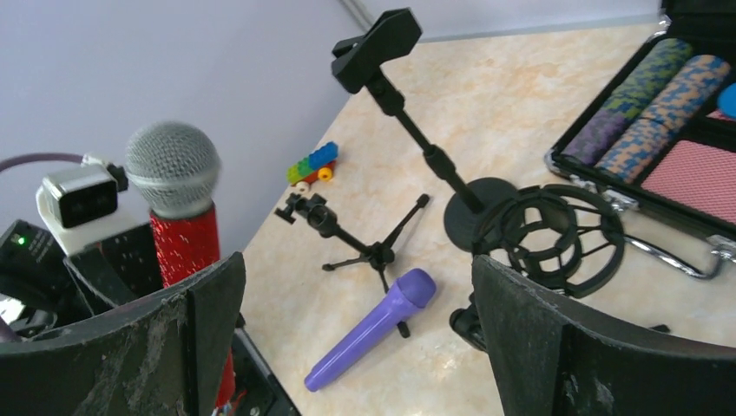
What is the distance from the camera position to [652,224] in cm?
37.6

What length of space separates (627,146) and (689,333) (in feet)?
0.609

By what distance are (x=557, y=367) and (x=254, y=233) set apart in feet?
2.896

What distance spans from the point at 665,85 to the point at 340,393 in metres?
0.538

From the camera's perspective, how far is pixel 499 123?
22.56 inches

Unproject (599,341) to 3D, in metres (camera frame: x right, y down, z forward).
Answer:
(0.043, 0.025, 0.070)

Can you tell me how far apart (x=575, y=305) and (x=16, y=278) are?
413mm

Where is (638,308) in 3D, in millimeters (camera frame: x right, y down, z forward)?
(255, 92, 351)

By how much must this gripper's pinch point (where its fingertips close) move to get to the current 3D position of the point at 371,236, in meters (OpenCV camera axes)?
(0.010, 0.022, 0.471)

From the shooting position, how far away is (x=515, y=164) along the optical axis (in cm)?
51.6

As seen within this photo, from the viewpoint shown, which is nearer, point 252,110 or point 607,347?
point 607,347

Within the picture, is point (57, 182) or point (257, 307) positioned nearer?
point (57, 182)

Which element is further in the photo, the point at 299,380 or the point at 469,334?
the point at 299,380

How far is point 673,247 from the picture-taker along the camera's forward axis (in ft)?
1.168

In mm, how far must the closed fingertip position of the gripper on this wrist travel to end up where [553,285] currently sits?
149

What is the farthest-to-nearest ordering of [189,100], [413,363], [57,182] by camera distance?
[189,100] > [413,363] > [57,182]

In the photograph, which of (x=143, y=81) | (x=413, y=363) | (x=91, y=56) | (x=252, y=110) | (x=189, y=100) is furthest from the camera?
(x=252, y=110)

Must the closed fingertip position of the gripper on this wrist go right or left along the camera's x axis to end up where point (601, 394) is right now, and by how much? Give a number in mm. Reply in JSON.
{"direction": "right", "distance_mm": 47}

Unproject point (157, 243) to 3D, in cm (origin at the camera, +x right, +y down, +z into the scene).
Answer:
(-13.1, 2.1, 23.2)

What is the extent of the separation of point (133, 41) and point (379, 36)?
590 millimetres

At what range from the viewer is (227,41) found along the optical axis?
759mm

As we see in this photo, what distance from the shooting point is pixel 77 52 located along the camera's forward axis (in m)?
0.629

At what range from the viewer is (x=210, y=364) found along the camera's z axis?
114 mm

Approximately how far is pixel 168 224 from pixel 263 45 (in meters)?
0.692

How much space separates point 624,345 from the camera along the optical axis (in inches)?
2.58

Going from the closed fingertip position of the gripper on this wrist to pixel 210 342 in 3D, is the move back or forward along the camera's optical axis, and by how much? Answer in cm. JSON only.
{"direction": "back", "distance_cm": 3.5}

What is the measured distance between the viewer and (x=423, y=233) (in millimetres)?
556
